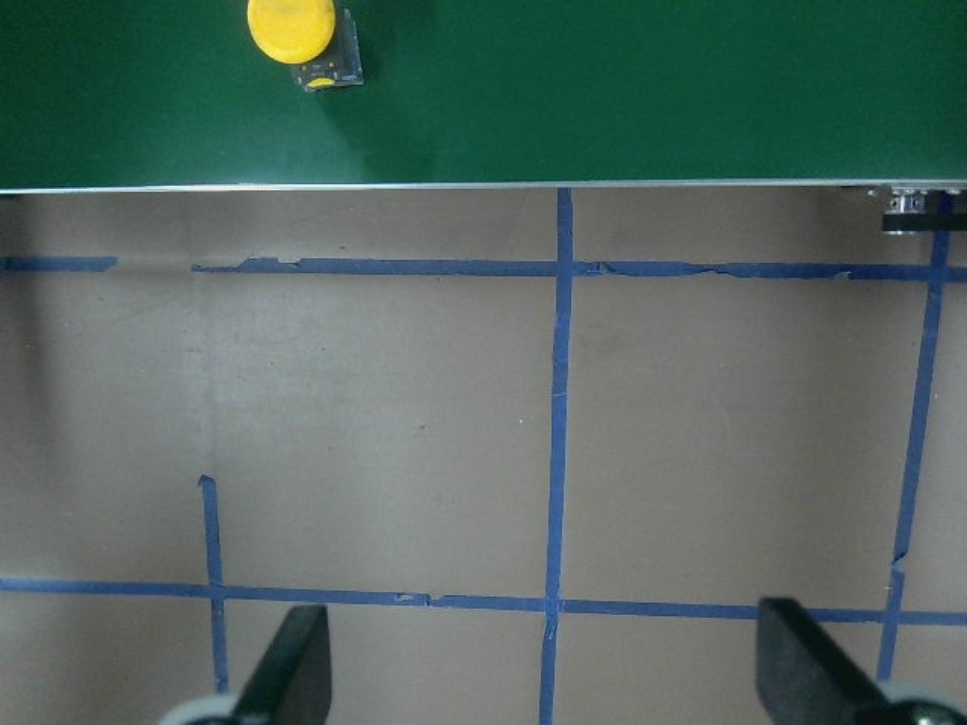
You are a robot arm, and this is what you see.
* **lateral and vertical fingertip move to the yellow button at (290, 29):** Left 11 cm / up 20 cm
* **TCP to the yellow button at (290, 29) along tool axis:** 19 cm
